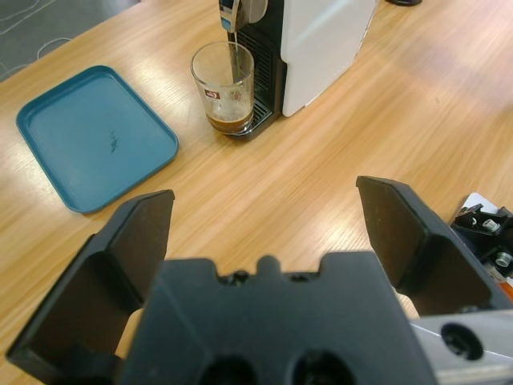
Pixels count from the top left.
Input: Is the cup seen at 223,64's width under 4 centimeters?
(a) No
(b) Yes
Output: a
Input: What depth would a depth sensor at the camera report for the coffee seen at 232,126?
(a) 32.2 centimeters
(b) 66.6 centimeters
Output: a
Input: Compute the norm of the vector from the blue tray seen at 97,139 to the coffee seen at 232,126.
(a) 21.1 centimeters
(b) 33.6 centimeters
Output: a
